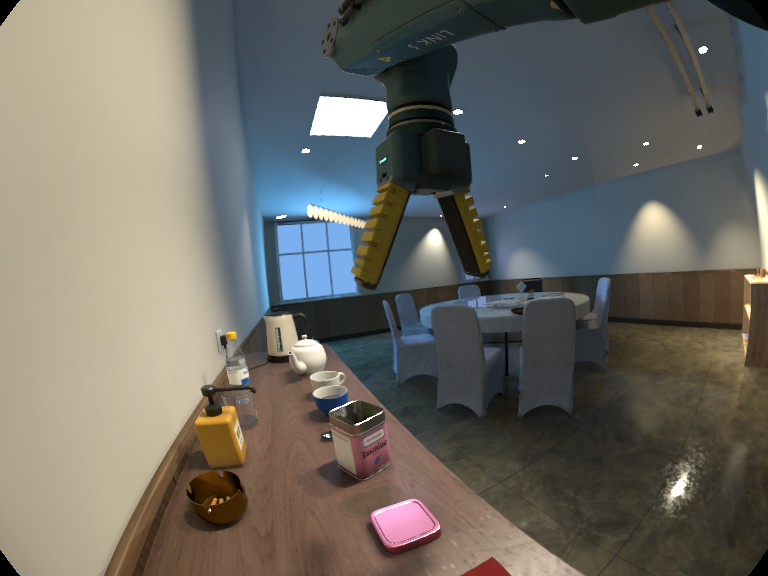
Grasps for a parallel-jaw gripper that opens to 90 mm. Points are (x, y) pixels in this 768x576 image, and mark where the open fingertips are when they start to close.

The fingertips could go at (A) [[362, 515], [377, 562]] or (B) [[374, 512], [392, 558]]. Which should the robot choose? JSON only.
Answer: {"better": "B", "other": "slips"}

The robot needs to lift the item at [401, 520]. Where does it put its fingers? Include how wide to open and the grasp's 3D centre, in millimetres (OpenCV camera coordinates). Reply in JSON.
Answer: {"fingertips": [[375, 547], [444, 528]], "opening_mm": 89, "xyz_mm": [33, 308, 244]}

